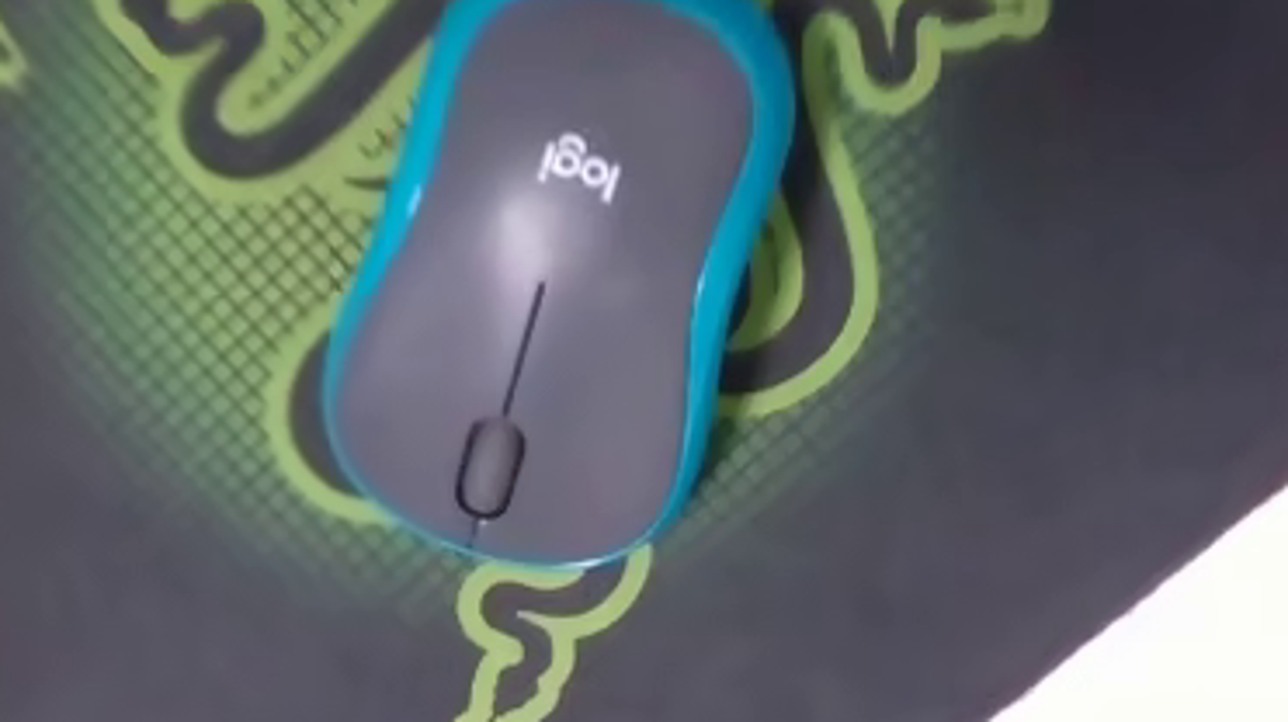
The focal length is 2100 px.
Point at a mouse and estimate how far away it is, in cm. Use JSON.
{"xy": [532, 317], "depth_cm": 30.0}
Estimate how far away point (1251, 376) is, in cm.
32.9
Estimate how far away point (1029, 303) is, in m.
0.329
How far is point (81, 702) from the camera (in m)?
0.349
